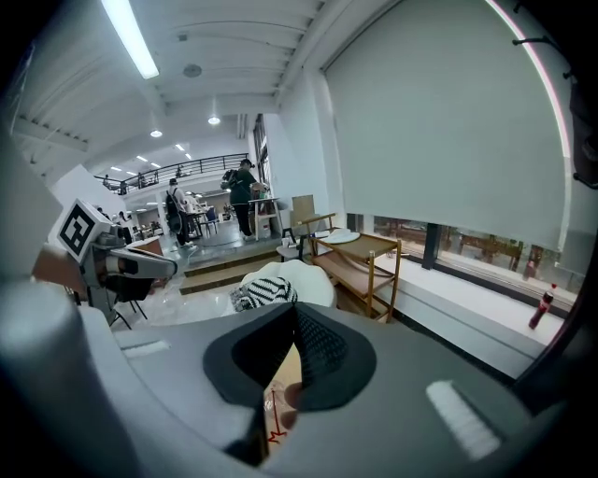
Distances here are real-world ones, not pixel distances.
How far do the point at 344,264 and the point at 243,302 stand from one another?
2.739ft

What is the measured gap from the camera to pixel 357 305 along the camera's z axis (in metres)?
1.05

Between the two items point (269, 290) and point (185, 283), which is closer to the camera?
point (269, 290)

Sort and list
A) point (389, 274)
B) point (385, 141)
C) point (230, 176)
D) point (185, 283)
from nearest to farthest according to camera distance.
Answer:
point (389, 274)
point (385, 141)
point (185, 283)
point (230, 176)

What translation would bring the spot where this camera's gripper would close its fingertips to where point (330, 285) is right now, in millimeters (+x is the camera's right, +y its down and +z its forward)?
(237, 298, 764)

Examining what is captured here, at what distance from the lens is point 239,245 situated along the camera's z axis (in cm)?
246.7

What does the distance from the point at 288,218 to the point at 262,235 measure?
0.60 meters

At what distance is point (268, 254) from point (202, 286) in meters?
1.03

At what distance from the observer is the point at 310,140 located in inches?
57.49

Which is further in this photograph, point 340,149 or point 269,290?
point 340,149

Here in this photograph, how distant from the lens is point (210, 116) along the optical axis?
1.69 metres

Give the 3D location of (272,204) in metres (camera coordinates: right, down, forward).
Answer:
(-0.425, -0.502, 2.613)

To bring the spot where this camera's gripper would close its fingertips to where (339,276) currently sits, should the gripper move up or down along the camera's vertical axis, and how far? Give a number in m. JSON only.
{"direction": "down", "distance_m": 0.243}

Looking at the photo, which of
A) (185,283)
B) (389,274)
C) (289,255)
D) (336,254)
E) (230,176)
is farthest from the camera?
(230,176)

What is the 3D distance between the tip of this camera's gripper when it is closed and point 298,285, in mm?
1014

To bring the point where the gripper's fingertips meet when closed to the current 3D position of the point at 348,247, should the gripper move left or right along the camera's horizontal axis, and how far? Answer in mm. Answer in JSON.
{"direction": "right", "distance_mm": 314}

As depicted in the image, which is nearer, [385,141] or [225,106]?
[385,141]

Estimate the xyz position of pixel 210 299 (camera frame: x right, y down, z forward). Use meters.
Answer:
(-0.972, 0.785, 1.398)

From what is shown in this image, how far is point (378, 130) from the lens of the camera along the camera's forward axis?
2.846 feet

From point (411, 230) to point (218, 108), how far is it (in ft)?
10.03

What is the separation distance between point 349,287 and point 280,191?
2.54 m

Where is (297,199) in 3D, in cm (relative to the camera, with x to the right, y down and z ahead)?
(4.1, -48.9, 210.5)

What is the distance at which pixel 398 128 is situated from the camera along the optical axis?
722 millimetres

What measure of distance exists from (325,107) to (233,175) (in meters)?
1.73

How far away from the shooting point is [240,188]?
7.582 ft

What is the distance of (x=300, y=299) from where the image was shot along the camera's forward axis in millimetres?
970

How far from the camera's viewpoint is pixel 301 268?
1140 millimetres
